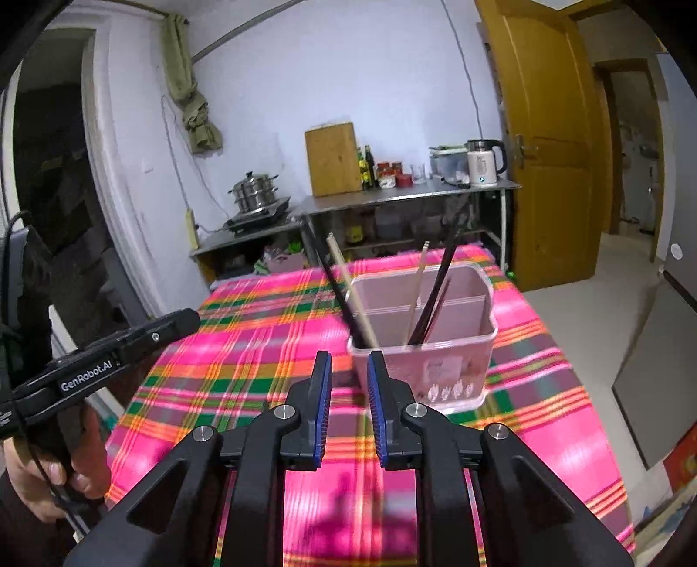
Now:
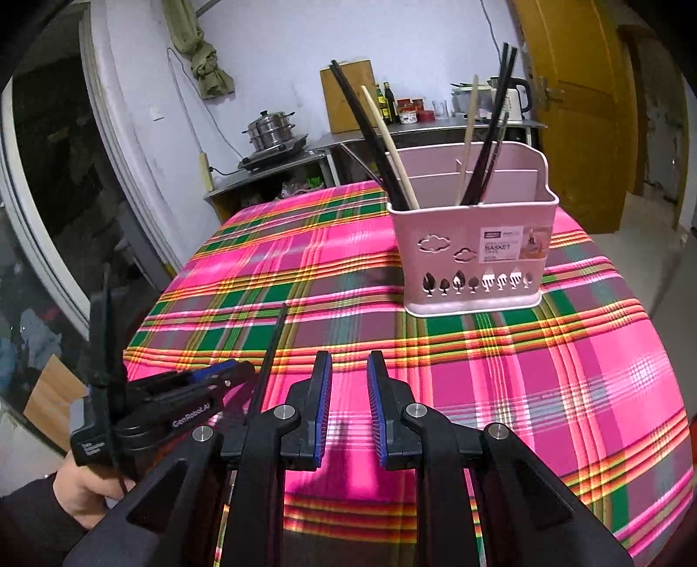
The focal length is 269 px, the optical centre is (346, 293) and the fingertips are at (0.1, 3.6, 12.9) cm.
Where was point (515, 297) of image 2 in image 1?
[459, 402]
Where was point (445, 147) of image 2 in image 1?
[401, 274]
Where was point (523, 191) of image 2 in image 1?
[470, 319]
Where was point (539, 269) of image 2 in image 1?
[480, 381]
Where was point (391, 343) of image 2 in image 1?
[352, 440]
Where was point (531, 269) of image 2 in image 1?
[471, 382]
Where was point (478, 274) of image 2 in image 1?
[425, 389]
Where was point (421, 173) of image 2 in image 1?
[377, 305]
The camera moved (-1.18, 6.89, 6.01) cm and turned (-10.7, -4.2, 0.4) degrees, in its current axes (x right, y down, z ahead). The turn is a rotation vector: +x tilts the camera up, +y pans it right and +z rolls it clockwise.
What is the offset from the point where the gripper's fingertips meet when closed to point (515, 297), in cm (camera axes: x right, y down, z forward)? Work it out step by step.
Same point in image 1: (459, 402)
Lens distortion: too large to triangulate
Depth by eye ≈ 22.4 cm
Right of the camera ≈ 16.4 cm
Down from the camera ≈ 0.4 cm
From the fingertips = (right, down, depth) − fingertips = (16.4, 0.4, 22.4) − (0.1, 3.6, 12.9) = (16.3, -3.2, 9.5) cm
Is that point where the fingertips would close? no
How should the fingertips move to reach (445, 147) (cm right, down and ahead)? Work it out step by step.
Same point in image 1: (401, 274)
Lens distortion: too large to triangulate
Depth by eye ≈ 23.0 cm
Right of the camera ≈ 10.0 cm
Down from the camera ≈ -14.7 cm
From the fingertips = (right, down, depth) − fingertips = (10.0, -14.7, 23.0) − (0.1, 3.6, 12.9) = (9.9, -18.3, 10.1) cm
Is that point where the fingertips would close? no
